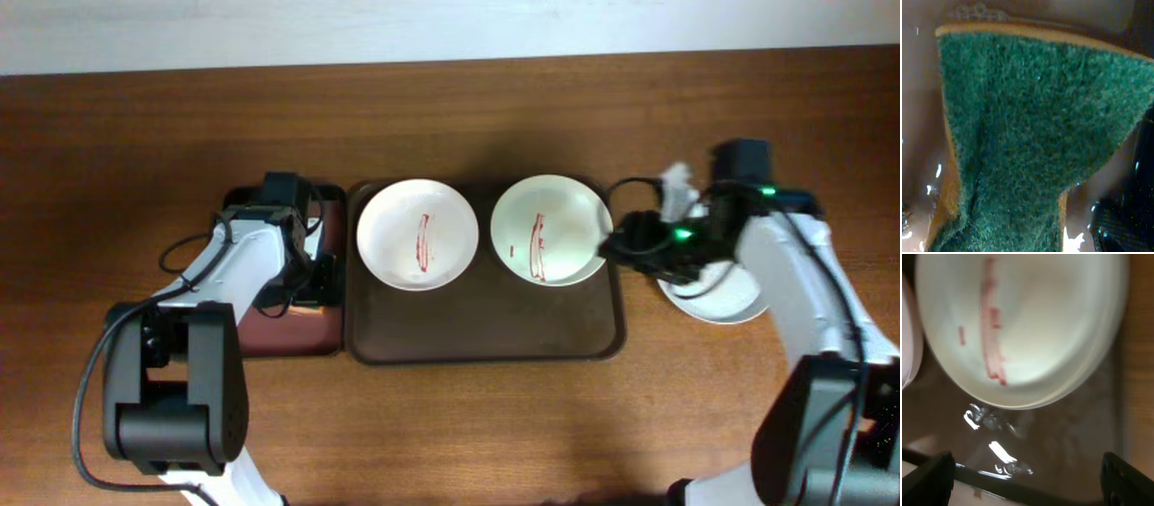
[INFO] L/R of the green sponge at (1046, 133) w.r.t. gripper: right
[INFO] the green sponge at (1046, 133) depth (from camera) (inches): 3
